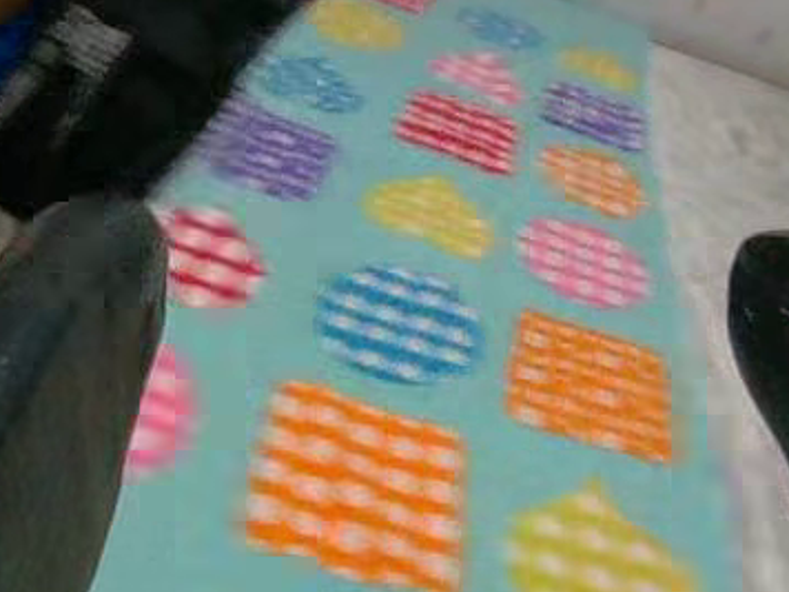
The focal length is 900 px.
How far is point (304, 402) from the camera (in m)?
0.609
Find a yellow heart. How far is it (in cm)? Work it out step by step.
Position in the image: (424, 207)
Edges: (378, 187), (490, 234)
Apparent size = √((490 - 378)² + (234 - 187)²) = 121 px
True size ≈ 11.6 cm
Distance = focal length × true size / apparent size = 900 × 11.6 / 121 = 86.3 cm
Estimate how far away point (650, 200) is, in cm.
100.1
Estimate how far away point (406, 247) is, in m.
0.796
